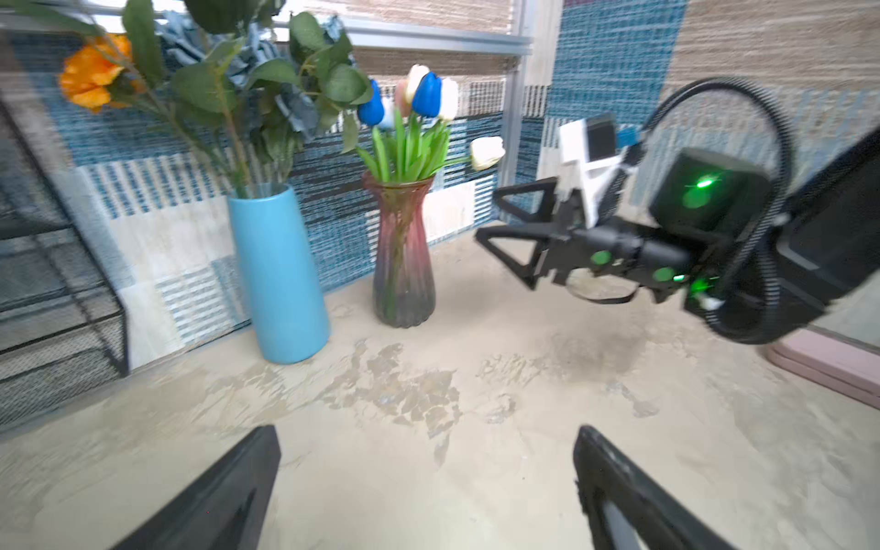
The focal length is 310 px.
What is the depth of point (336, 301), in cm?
54.9
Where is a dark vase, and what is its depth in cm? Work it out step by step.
Location: (404, 296)
Edges: (398, 184), (401, 326)
Size in the image = √((401 − 398)² + (326 − 184)²) = 142 px
Actual size ≈ 20.5 cm
Depth = focal length × actual size / size in the image = 310 × 20.5 / 142 = 44.8 cm
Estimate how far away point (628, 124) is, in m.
0.599
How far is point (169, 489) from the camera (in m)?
0.299
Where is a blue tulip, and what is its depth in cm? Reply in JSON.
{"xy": [426, 101], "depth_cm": 35.0}
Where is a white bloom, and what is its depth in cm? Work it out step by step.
Location: (487, 147)
Edges: (471, 155), (504, 150)
Size in the image = √((504 − 471)² + (155 − 150)²) = 33 px
Actual size ≈ 4.3 cm
Depth = focal length × actual size / size in the image = 310 × 4.3 / 33 = 40.4 cm
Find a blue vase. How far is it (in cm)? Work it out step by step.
Location: (276, 262)
Edges: (261, 198), (299, 360)
Size in the image = √((299 − 261)² + (360 − 198)²) = 166 px
Actual size ≈ 20.8 cm
Depth = focal length × actual size / size in the image = 310 × 20.8 / 166 = 38.8 cm
